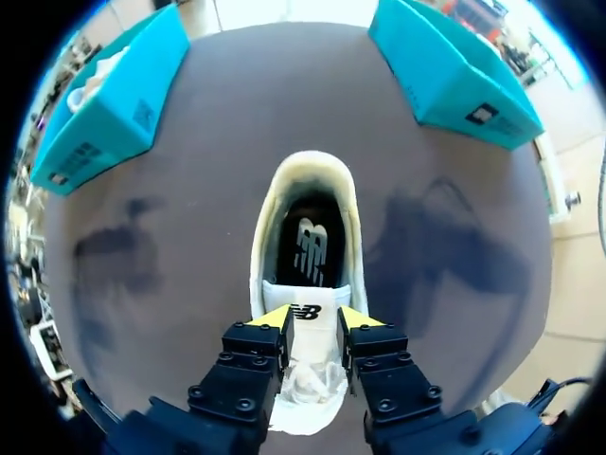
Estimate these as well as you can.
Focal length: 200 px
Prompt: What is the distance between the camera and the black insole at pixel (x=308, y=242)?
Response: About 173 mm.

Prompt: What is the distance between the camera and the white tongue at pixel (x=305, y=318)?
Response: About 113 mm.

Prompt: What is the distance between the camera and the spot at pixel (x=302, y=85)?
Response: About 233 mm.

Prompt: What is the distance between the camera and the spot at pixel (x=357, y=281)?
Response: About 119 mm.

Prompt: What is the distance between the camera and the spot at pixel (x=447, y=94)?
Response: About 174 mm.

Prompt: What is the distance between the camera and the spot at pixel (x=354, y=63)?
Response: About 251 mm.

